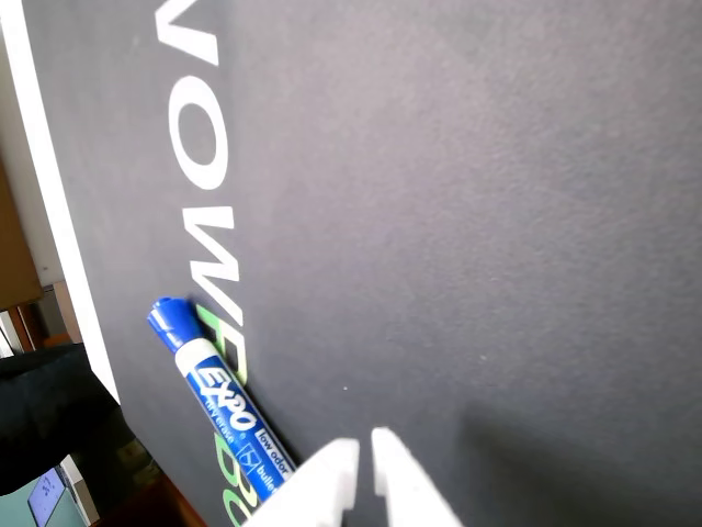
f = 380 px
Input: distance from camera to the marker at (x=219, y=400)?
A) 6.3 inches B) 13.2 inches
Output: A
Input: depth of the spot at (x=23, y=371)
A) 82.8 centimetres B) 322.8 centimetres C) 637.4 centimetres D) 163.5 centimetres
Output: A
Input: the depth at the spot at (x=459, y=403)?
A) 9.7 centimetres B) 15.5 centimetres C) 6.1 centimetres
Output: A
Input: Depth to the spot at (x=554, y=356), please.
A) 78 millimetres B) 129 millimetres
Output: A
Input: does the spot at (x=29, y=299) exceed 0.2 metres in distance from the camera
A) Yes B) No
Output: A
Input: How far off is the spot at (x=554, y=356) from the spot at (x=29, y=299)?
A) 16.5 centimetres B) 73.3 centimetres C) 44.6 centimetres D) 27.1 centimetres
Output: B
